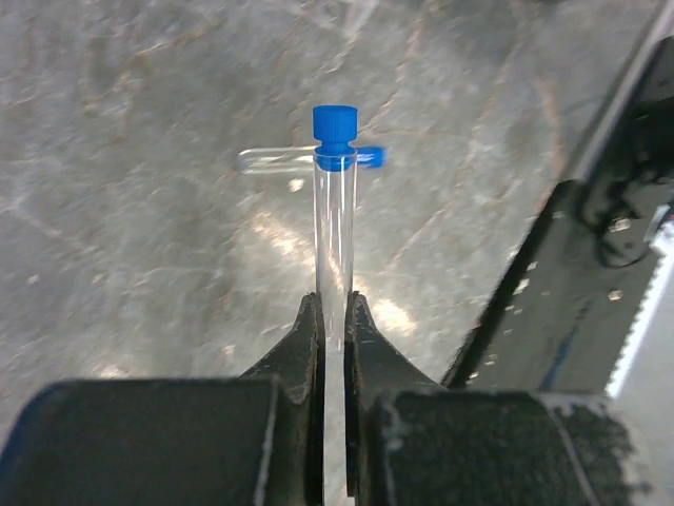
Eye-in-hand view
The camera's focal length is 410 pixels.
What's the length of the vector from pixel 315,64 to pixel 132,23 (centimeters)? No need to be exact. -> 10 cm
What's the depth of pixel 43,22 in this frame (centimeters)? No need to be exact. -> 20 cm
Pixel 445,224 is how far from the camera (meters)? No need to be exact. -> 0.27 m
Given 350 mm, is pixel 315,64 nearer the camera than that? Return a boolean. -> True
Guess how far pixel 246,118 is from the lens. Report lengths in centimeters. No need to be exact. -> 23 cm
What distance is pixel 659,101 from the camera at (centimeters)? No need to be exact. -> 32 cm
